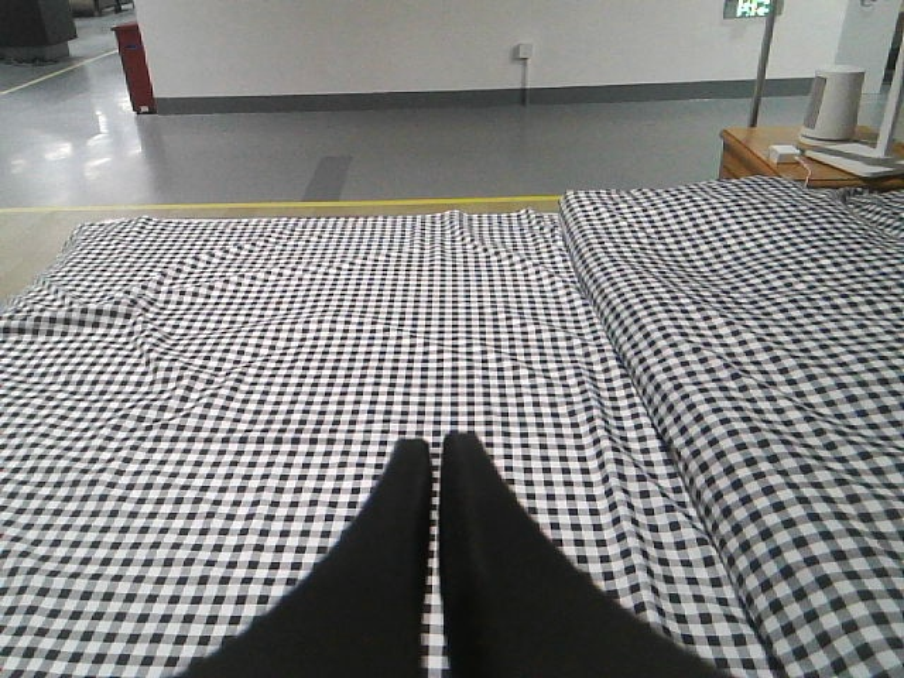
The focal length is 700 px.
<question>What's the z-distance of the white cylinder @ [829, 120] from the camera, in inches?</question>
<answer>71.0 in</answer>
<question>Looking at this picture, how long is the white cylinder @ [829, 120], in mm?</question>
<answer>185 mm</answer>
